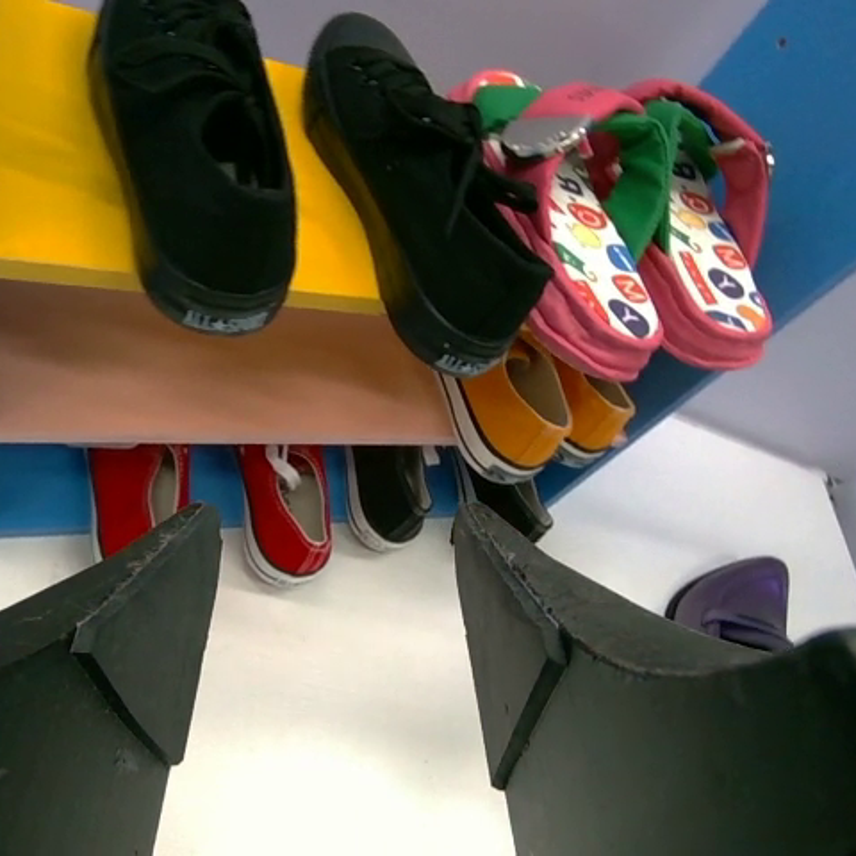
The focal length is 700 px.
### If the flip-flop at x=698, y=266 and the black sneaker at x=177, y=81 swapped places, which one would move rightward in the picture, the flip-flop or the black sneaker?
the black sneaker

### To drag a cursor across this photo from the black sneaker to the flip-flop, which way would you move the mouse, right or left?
right

